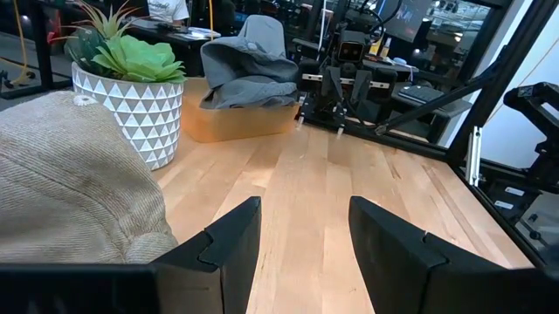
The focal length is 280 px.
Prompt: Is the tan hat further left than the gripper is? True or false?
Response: True.

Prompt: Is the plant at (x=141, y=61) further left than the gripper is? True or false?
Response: True.

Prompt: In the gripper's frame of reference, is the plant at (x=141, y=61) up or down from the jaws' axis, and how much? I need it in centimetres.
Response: 5.1 up

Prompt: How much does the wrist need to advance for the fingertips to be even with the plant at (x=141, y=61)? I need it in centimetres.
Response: 26.4

